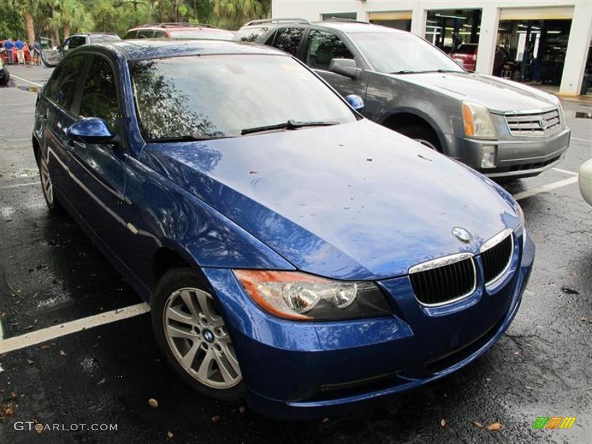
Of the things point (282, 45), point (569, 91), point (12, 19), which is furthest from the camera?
point (12, 19)

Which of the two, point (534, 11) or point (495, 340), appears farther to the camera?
point (534, 11)

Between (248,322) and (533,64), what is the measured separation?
25.1 meters

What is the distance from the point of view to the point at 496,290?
243cm

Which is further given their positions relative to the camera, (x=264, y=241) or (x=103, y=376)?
(x=103, y=376)

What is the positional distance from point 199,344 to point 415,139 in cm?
397

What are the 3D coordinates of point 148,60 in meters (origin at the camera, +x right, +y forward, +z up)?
(-1.00, 3.48, 1.09)

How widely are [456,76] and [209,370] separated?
512cm

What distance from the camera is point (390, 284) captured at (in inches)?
83.2

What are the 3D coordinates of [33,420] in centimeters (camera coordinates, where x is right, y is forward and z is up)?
(-126, 247, -95)

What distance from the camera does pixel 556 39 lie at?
23375 millimetres

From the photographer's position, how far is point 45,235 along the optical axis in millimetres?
4676

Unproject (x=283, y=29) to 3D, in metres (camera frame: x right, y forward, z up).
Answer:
(-0.18, 7.60, 2.85)

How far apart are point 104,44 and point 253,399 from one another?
9.85 feet

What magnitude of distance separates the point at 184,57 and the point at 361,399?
2.61 metres

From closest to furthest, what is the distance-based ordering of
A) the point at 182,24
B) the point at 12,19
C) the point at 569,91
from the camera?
the point at 182,24, the point at 569,91, the point at 12,19

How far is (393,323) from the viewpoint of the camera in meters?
2.10

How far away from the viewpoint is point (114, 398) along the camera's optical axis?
2625mm

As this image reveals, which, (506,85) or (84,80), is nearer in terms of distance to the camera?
(84,80)

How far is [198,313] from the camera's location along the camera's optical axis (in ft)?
8.13

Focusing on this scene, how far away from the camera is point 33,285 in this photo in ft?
12.4

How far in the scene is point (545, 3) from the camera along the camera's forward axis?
720 inches

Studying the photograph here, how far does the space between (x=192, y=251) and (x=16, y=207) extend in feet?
12.8
